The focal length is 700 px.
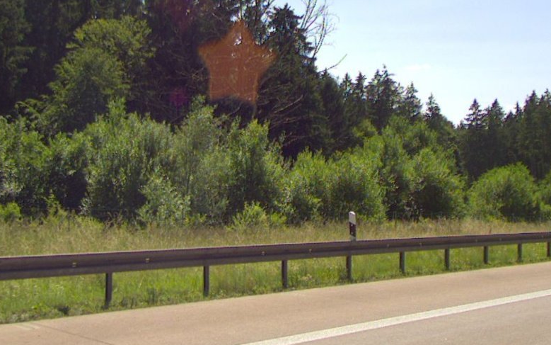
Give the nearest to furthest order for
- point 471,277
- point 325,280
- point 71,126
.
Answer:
point 325,280, point 471,277, point 71,126

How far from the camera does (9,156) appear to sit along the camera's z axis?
38234mm

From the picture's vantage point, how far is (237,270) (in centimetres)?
1300

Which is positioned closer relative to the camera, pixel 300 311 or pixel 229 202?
pixel 300 311

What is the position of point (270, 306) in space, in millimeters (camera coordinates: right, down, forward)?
(-86, 1822, 10008)

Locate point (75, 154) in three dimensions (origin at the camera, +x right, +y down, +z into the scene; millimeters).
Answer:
(-11317, -1018, 38606)

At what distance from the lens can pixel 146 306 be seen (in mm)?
9636

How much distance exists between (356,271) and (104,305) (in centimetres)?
655

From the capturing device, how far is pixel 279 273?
529 inches

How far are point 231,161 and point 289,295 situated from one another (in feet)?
90.2

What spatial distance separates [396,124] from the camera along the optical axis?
64.2 m

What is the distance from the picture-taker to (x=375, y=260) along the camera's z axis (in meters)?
15.8

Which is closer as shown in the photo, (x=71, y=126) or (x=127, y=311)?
(x=127, y=311)

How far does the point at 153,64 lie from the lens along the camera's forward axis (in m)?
59.5

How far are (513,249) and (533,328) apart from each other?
15067 millimetres

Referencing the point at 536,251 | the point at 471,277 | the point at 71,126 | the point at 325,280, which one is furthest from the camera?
the point at 71,126

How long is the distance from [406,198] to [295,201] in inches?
778

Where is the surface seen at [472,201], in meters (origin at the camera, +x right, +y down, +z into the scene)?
(15.99, 2.40, 61.36)

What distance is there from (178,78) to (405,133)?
20.7m

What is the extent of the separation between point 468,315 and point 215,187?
1116 inches

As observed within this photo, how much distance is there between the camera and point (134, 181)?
3286 cm

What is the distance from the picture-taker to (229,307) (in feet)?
32.0
